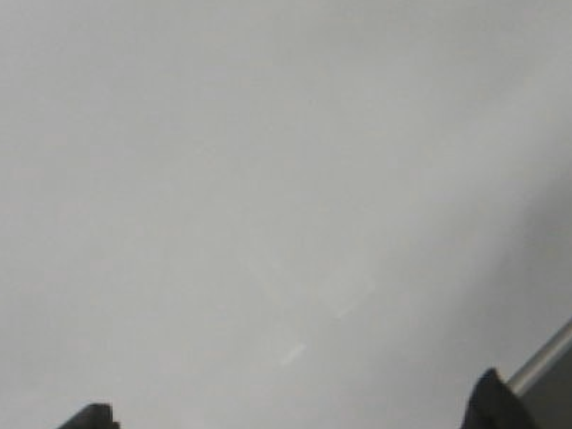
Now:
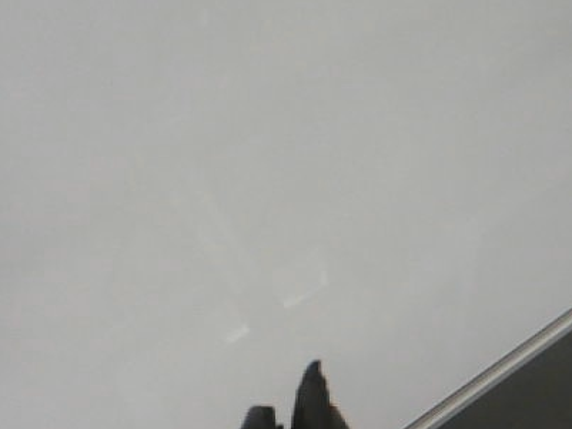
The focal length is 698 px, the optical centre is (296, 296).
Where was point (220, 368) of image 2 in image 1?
[283, 389]
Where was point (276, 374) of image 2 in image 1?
[339, 385]
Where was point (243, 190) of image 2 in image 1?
[273, 207]
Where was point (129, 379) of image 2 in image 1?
[195, 416]
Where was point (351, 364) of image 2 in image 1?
[413, 362]
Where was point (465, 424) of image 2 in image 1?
[540, 406]
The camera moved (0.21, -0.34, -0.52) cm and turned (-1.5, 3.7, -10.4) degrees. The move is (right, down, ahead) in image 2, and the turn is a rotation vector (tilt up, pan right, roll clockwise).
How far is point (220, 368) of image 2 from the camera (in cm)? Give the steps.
Match in image 1: (283, 389)
Lens distortion: small
With the camera's turn undone = (283, 389) rotated by (1.5, -3.7, 10.4) degrees = (223, 363)
Parallax in y = 363 - 368 = -5 px, too small to triangulate
Depth ~ 37.7 cm
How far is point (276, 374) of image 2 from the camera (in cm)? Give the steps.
Match in image 1: (339, 385)
Lens distortion: small
With the camera's turn undone = (339, 385) rotated by (1.5, -3.7, 10.4) degrees = (279, 369)
Parallax in y = 369 - 374 = -5 px, too small to triangulate
Depth ~ 39.7 cm
